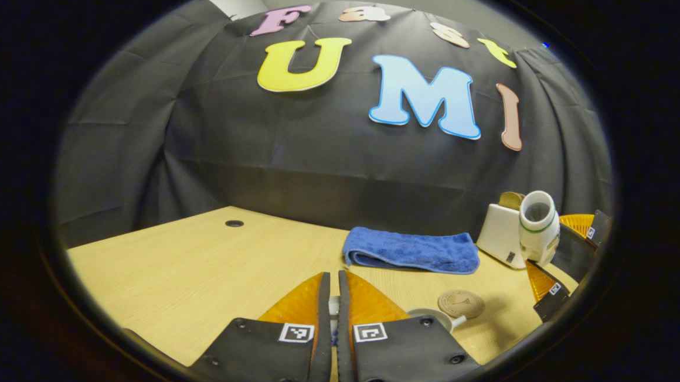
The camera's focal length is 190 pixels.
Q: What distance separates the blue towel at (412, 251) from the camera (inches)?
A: Maybe 17.0 inches.
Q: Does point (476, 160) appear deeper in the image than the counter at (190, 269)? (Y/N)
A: Y.
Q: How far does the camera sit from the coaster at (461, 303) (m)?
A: Looks like 0.218 metres.
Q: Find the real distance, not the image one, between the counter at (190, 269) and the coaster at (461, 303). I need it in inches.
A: Just about 19.6 inches.
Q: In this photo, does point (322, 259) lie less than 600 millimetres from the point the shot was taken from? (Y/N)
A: Y.
